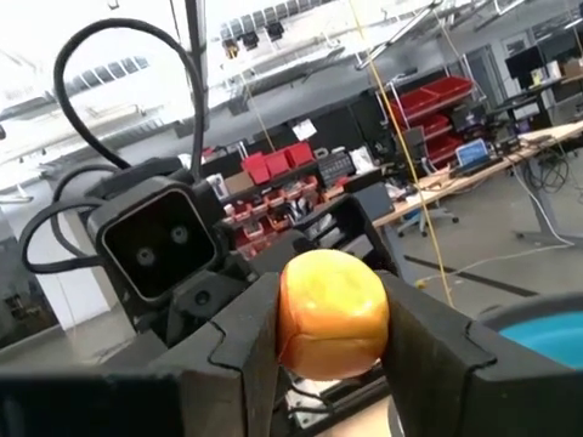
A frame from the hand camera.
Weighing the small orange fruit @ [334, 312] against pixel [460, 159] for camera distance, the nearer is the small orange fruit @ [334, 312].
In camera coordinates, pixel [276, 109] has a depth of 17 feet.
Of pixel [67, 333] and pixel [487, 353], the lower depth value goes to pixel [487, 353].
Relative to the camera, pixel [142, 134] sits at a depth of 16 feet.
